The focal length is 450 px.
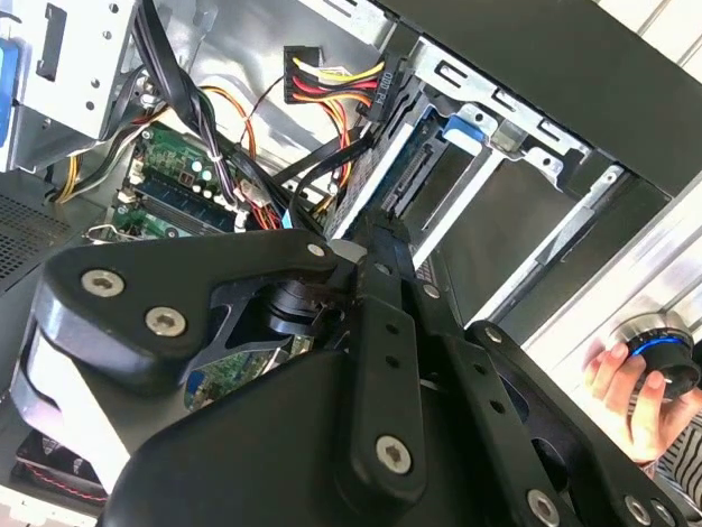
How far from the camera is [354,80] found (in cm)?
16.6

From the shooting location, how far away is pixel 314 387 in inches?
3.02

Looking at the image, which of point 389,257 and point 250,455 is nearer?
point 250,455

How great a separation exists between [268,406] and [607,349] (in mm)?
451

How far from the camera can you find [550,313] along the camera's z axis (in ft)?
0.69

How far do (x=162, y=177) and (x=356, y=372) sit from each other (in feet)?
1.05

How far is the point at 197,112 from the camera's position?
0.26m

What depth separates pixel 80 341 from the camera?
0.07 metres

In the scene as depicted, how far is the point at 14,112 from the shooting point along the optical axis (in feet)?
0.61

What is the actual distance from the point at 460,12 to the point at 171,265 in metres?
0.13

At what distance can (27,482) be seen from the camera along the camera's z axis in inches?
12.54

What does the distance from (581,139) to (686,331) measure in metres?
0.35

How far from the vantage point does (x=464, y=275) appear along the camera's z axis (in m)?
0.30

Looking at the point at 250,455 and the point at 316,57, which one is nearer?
the point at 250,455

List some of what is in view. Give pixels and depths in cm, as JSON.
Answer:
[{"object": "black connector", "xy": [381, 92], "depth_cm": 15.4}]

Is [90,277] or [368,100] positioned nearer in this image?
[90,277]

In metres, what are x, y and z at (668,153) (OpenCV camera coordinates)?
(0.122, -0.042, 0.170)

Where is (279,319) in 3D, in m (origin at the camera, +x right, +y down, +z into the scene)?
(-0.017, 0.013, 0.108)
